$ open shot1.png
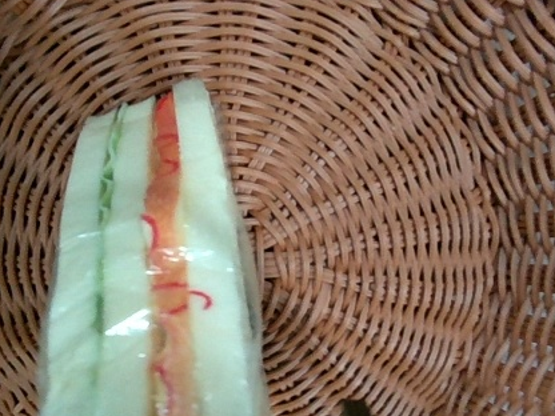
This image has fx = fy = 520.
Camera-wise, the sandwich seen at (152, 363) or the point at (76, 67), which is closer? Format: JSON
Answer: {"answer": "sandwich seen at (152, 363)"}
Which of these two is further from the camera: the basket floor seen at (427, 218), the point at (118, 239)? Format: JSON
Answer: {"answer": "basket floor seen at (427, 218)"}
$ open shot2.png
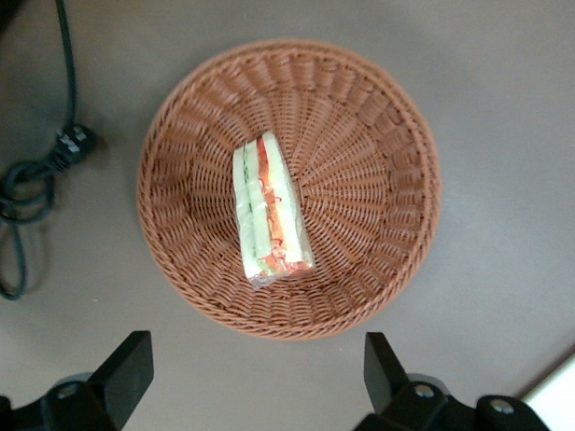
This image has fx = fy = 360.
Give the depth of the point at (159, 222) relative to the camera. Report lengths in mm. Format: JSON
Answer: {"answer_mm": 365}
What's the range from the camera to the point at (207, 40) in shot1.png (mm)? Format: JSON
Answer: {"answer_mm": 194}
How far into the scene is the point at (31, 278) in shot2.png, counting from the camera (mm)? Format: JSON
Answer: {"answer_mm": 424}
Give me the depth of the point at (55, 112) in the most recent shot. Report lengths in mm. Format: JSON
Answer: {"answer_mm": 393}
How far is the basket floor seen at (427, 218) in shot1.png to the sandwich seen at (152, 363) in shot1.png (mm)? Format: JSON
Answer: {"answer_mm": 122}
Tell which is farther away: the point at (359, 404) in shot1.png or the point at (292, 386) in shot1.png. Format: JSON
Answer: {"answer": "point at (292, 386) in shot1.png"}
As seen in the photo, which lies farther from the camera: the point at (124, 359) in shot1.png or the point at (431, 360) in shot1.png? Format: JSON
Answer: {"answer": "point at (431, 360) in shot1.png"}
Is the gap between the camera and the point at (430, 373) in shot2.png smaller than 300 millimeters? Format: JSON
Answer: {"answer": false}
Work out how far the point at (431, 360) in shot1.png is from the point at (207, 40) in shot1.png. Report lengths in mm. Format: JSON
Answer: {"answer_mm": 152}
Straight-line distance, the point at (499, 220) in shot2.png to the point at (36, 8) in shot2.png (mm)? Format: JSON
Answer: {"answer_mm": 542}
